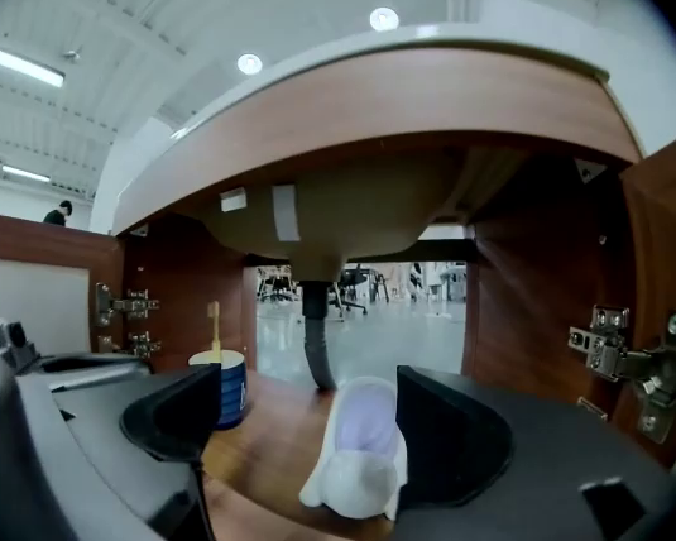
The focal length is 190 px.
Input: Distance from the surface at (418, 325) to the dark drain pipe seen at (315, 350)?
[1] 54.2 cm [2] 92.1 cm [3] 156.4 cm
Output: [3] 156.4 cm
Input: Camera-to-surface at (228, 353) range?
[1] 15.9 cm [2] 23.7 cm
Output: [2] 23.7 cm
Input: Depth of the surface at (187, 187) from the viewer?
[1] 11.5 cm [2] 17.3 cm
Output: [1] 11.5 cm
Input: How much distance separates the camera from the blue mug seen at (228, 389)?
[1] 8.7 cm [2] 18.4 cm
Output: [2] 18.4 cm
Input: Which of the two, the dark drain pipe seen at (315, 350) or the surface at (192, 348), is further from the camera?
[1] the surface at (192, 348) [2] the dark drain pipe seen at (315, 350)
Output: [1] the surface at (192, 348)
